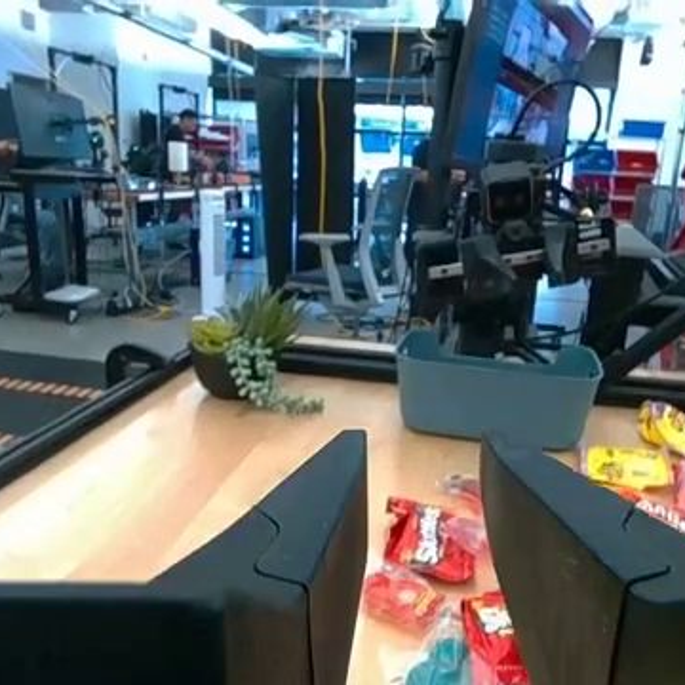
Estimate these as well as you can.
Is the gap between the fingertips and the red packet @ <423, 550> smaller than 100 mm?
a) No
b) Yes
a)
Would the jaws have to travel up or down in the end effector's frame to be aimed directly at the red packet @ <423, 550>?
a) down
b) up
a)
